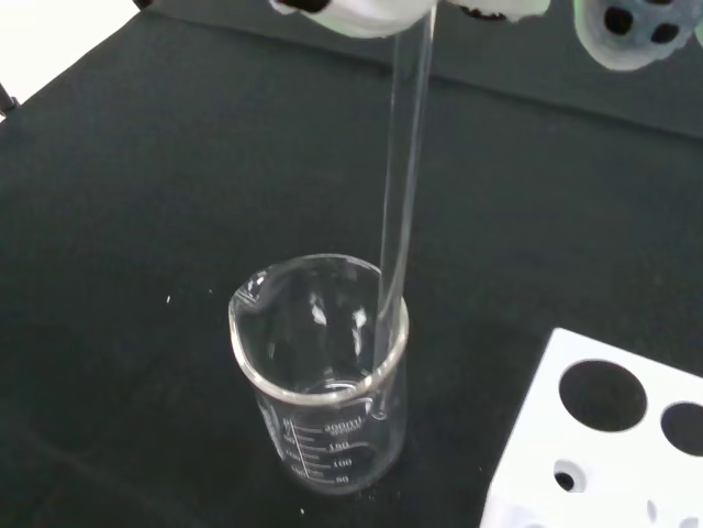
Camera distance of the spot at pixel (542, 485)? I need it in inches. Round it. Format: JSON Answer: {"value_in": 9}
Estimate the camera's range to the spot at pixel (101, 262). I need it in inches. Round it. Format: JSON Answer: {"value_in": 16}
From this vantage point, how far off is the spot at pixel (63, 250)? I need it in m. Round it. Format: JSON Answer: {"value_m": 0.42}
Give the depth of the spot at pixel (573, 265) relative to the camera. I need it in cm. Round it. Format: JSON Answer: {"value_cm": 38}
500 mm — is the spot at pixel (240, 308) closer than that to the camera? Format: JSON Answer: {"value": true}
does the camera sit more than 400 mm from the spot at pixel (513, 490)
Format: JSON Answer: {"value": false}
